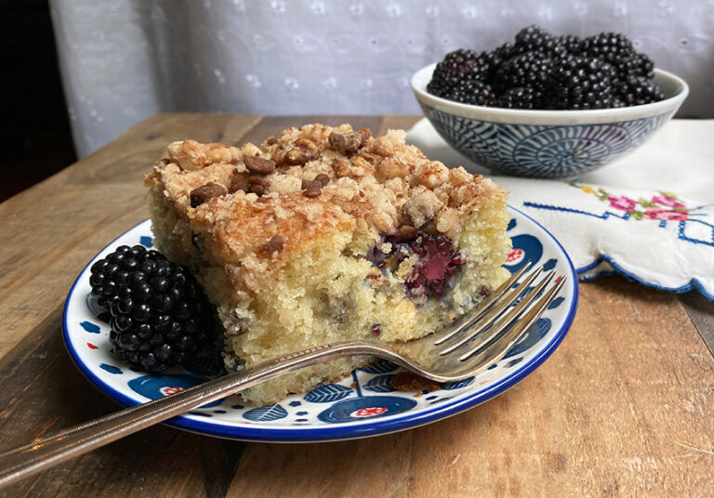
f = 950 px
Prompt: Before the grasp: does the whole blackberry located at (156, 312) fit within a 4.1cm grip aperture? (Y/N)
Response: Y

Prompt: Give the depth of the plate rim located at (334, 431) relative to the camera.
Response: 24.3cm

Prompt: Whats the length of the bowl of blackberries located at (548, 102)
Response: 11.1cm

